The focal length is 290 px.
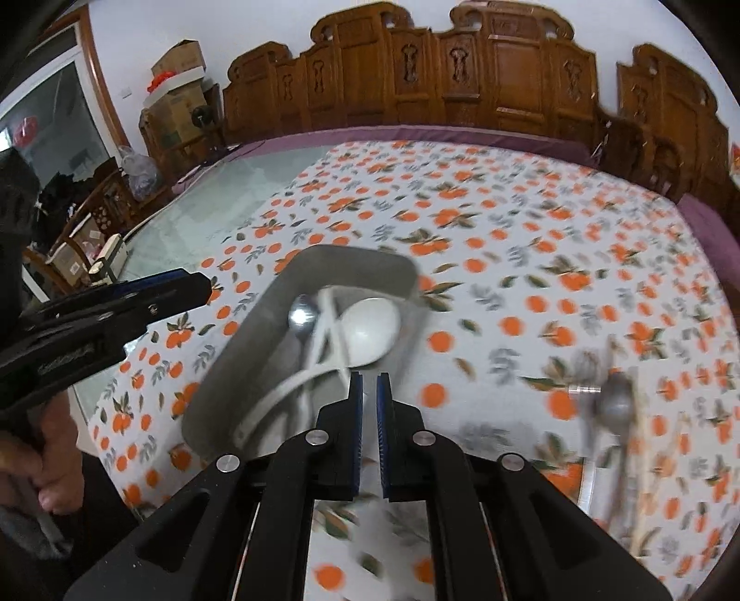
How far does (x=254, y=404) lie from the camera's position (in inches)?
8.82

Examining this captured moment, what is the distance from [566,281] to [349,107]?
1.33 metres

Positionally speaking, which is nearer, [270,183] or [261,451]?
[261,451]

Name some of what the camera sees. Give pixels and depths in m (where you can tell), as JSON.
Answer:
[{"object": "loose cutlery", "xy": [606, 407]}, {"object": "tray", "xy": [259, 352], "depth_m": 0.238}]

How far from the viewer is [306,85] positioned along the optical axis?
1.12 m

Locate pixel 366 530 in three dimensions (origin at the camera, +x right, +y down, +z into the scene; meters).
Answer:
(-0.001, 0.147, 0.150)

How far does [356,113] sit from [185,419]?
1.42m

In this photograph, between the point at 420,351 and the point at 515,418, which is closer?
the point at 515,418

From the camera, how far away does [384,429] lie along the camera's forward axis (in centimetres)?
8.6

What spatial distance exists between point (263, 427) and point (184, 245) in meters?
0.44

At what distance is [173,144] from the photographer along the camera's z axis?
4.265 ft

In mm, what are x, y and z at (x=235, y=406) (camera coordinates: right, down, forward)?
(-115, 81, 218)

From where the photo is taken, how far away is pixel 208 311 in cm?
31.7

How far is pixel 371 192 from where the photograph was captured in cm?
42.8

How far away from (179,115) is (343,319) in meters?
2.00

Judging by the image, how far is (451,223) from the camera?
339 mm

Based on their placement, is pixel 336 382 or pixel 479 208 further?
pixel 479 208

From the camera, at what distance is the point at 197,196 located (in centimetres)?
65.5
